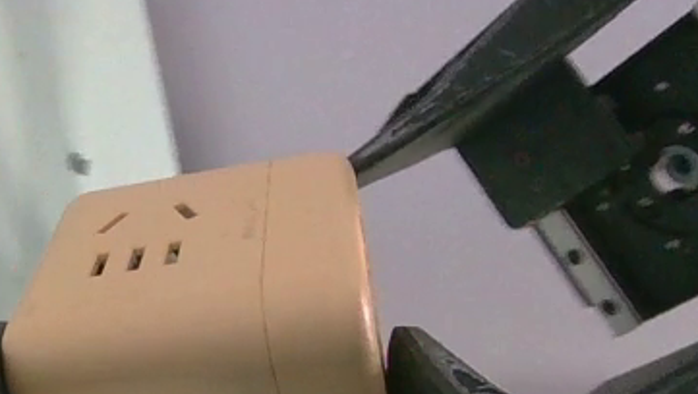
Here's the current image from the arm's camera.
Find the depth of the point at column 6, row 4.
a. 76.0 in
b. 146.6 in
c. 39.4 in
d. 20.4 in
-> d
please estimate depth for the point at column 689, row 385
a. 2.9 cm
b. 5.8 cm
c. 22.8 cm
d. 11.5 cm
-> c
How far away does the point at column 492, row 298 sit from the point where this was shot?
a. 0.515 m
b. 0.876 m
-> b
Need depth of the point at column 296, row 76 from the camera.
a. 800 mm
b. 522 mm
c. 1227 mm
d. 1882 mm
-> a
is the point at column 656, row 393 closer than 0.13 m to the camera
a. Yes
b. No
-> b
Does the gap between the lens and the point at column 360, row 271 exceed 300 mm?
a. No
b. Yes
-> a
